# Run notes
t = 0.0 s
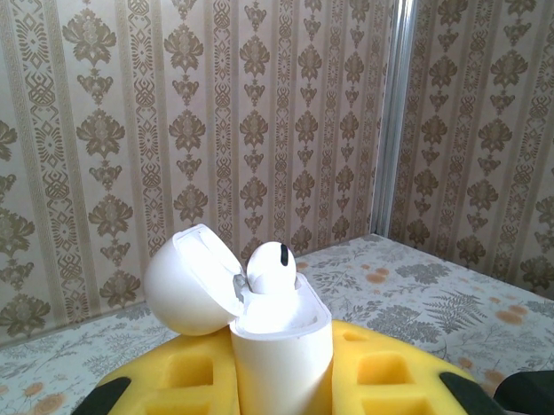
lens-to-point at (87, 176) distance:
54.0cm
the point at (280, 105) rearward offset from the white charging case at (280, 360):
66.5cm
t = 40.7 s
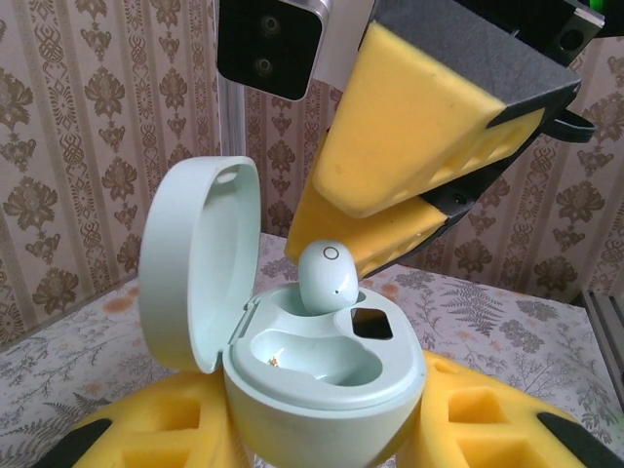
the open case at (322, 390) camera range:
6.4cm
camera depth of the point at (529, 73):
8.8cm
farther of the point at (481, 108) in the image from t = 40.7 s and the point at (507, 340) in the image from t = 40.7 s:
the point at (507, 340) in the image from t = 40.7 s
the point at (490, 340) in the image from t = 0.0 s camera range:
53.2cm
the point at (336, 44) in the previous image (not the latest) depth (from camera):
77.6cm
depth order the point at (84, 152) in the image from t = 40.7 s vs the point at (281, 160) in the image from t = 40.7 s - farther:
the point at (281, 160) in the image from t = 40.7 s
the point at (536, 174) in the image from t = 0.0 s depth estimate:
69.4cm
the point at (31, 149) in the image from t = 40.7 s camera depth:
49.4cm
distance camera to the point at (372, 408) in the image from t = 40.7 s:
6.4cm
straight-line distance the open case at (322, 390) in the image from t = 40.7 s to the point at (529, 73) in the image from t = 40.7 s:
8.4cm
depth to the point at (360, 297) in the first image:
64.9cm
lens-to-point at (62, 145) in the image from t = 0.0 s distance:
51.0cm
